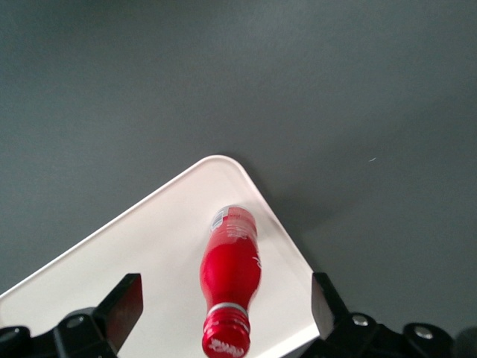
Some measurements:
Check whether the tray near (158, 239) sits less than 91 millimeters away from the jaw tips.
no
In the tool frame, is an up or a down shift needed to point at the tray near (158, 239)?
down
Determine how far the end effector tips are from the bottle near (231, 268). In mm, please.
approx 59 millimeters
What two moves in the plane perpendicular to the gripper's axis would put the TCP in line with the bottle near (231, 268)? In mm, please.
right: 2 millimeters, down: 20 millimeters
